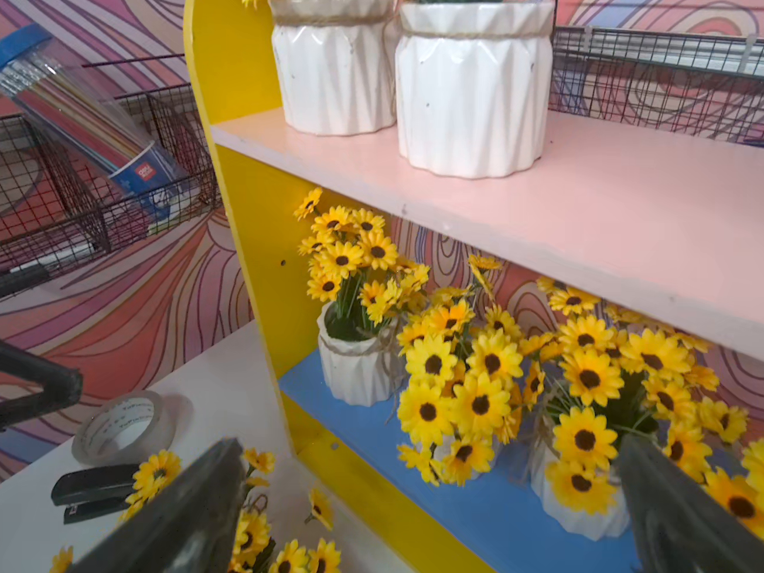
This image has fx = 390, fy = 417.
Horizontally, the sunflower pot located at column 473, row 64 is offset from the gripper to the right.
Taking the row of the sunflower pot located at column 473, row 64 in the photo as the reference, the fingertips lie below it.
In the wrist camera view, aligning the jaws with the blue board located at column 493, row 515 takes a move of 0.047 m to the right and 0.256 m down.
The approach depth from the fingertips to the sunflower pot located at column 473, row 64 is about 0.146 m.
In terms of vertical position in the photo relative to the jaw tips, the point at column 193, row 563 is further down.
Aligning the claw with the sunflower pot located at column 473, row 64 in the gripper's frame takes 0.017 m to the right and 0.072 m up.
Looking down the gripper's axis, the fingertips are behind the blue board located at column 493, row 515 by 0.136 m.
